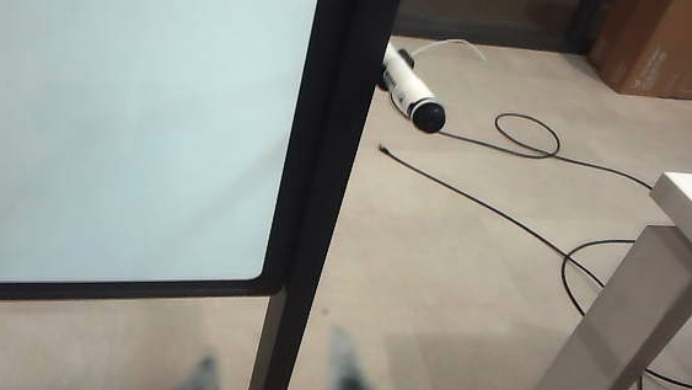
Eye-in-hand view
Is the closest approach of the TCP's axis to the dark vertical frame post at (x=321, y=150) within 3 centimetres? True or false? False.
